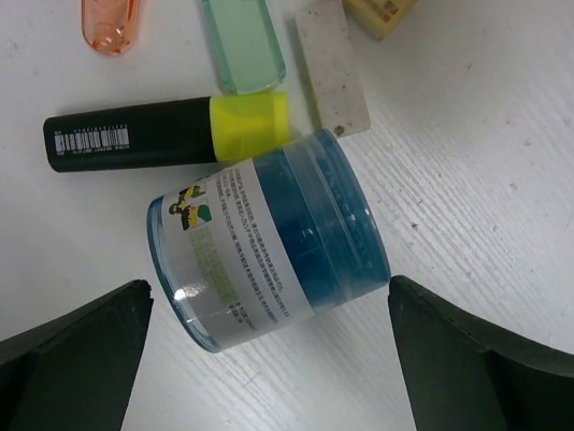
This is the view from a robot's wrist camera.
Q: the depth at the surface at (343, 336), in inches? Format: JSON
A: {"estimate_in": 7.9}
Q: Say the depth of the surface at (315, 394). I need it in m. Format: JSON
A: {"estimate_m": 0.205}
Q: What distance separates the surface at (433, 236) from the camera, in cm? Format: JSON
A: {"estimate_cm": 19.7}
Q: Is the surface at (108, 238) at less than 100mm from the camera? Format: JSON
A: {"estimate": false}
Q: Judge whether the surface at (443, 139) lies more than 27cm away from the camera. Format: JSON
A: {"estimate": false}
